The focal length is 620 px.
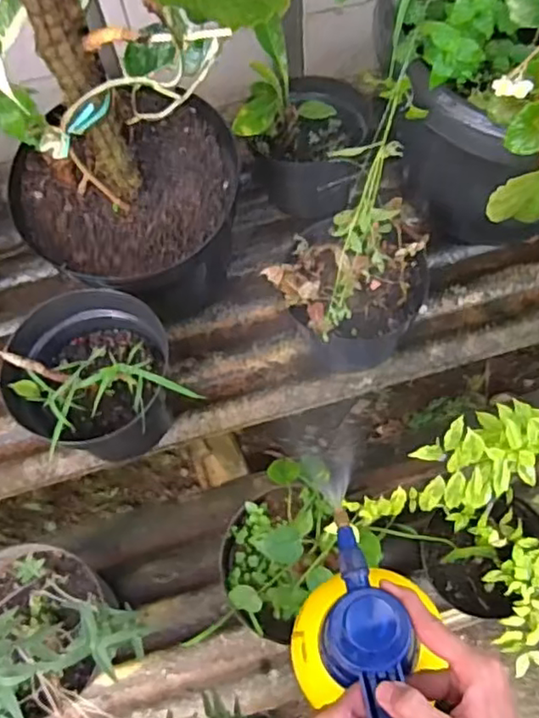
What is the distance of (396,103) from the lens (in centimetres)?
63.8

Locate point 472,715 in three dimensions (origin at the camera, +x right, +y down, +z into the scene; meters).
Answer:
(0.123, 0.216, 0.356)

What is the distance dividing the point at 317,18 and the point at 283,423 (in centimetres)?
99.1

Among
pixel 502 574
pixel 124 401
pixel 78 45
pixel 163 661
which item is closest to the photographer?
pixel 78 45

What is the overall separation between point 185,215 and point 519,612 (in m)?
0.68

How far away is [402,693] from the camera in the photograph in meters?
0.37

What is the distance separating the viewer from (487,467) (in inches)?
29.24

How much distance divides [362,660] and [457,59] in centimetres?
52.6

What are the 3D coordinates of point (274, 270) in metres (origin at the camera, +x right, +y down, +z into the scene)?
(0.007, -0.104, 0.749)

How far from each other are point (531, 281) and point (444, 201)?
0.17 metres

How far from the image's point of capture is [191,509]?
1.06 meters

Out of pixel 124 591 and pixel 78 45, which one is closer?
pixel 78 45

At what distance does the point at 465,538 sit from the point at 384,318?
0.37 meters

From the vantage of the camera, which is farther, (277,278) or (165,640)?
(165,640)

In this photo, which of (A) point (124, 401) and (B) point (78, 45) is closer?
(B) point (78, 45)

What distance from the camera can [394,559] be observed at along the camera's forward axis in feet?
3.36

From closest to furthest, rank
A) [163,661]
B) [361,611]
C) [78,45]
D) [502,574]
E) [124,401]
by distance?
[361,611] → [78,45] → [124,401] → [502,574] → [163,661]

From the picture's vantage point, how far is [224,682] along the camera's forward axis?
3.142 ft

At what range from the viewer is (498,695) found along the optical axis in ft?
1.19

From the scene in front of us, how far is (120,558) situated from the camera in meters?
1.05

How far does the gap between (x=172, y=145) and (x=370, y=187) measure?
0.30m

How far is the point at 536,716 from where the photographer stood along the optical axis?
1.29 metres

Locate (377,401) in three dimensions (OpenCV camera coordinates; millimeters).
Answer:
(285, 112, 1625)
